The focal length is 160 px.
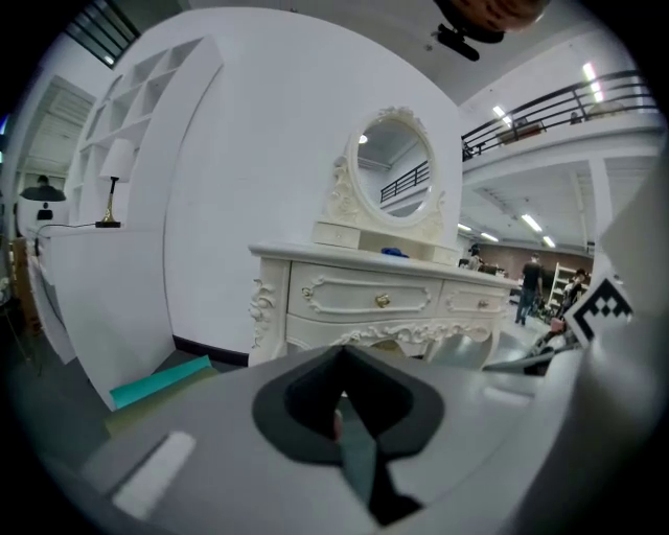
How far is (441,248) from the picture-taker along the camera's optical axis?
653mm

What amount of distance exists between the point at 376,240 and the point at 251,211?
1.810 feet

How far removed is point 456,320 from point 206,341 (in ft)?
3.820

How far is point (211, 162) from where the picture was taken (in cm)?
53.9

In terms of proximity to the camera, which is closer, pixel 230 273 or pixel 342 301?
pixel 342 301

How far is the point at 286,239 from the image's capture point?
26.22 inches

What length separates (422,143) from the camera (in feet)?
2.247

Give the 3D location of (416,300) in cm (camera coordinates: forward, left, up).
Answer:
(38.1, -20.6, -8.7)

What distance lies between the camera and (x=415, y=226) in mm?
727

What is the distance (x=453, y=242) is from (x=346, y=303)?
82.2 cm

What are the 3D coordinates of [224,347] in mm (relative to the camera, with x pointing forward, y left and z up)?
(708, 626, -445)

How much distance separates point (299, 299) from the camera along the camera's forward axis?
0.316m

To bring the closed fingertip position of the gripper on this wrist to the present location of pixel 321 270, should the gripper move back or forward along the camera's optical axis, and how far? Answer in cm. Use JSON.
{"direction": "forward", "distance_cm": 19.0}

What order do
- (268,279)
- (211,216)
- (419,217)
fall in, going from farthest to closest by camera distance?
1. (419,217)
2. (211,216)
3. (268,279)

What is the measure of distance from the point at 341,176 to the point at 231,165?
1.658 feet

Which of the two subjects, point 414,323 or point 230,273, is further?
point 230,273

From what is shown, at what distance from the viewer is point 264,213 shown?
630 mm

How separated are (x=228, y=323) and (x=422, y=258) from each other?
3.340ft

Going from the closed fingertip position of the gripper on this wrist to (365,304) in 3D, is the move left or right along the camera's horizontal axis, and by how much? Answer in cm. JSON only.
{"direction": "right", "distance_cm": 5.3}

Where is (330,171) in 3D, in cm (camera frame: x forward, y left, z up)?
(64.9, 2.9, 43.2)

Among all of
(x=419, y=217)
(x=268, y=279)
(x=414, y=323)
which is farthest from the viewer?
(x=419, y=217)

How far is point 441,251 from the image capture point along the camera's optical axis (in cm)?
65.5

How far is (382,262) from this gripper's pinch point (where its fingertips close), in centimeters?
22.2

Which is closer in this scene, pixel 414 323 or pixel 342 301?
pixel 342 301

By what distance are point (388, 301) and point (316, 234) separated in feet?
1.181

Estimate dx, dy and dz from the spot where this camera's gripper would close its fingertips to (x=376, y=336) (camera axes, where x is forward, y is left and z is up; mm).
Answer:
(255, -89, -119)

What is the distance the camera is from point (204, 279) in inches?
24.75
